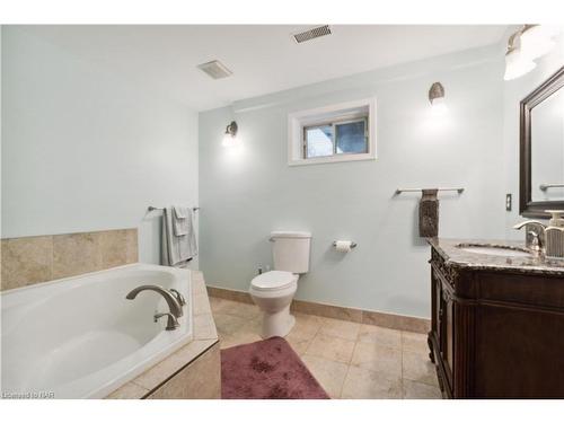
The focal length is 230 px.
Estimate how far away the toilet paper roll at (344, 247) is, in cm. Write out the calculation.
Opposite edges: (334, 246), (351, 246)
Physical size ≈ 15.3 cm
Apparent size = 351 - 334 = 17 px
Depth = focal length × physical size / apparent size = 230 × 15.3 / 17 = 207.0 cm
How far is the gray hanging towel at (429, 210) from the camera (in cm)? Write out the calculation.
Opposite edges: (428, 188), (428, 238)
Physical size ≈ 39.6 cm
Apparent size = 238 - 188 = 50 px
Depth = focal length × physical size / apparent size = 230 × 39.6 / 50 = 182.2 cm
